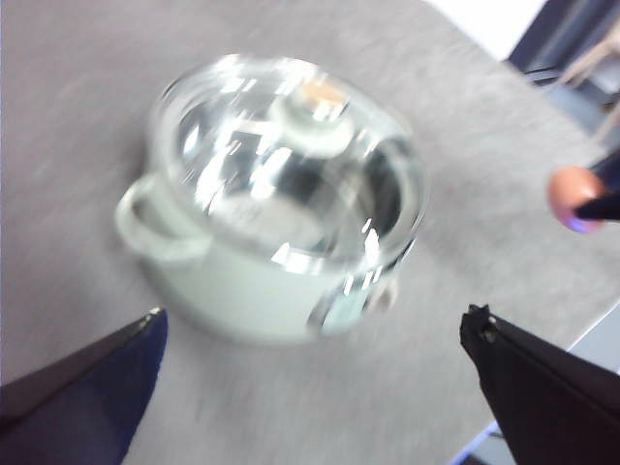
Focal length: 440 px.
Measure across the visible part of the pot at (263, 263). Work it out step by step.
Physical size ~ 21.8 cm
Edge pixels: (147, 155), (409, 251)
Apparent size = sqrt((409 - 147)**2 + (251 - 155)**2) = 279 px
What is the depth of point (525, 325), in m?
0.52
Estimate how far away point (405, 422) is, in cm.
40.0
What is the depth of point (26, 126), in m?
0.48
